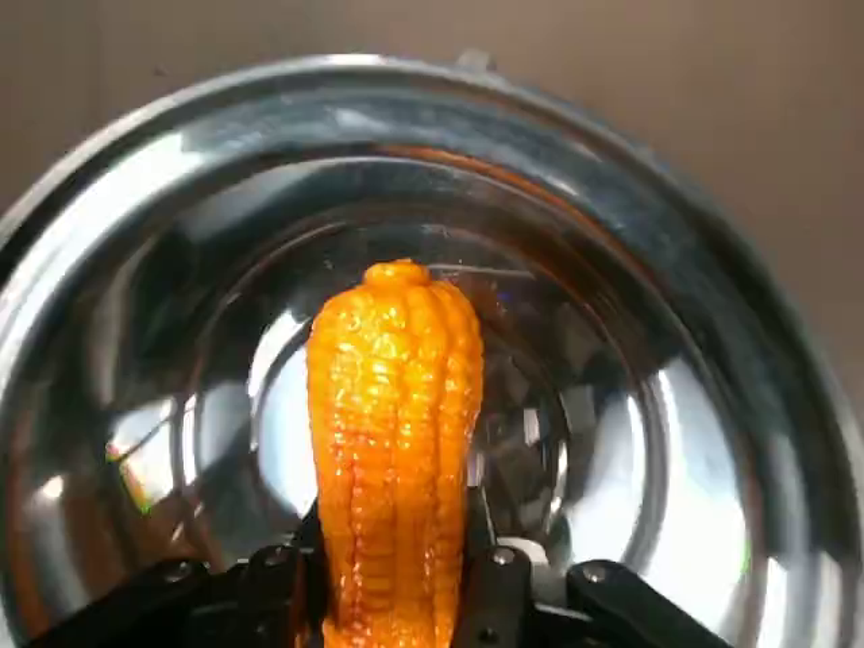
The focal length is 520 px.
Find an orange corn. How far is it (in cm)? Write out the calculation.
Position in the image: (394, 343)
Endpoints: (315, 454), (466, 454)
Size in the image = 466 - 315 = 151 px
Physical size ~ 3.5 cm
Depth = focal length * physical size / size in the image = 520 * 3.5 / 151 = 12.1 cm
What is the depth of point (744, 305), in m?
0.131
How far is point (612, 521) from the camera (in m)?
0.190
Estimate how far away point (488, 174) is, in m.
0.145
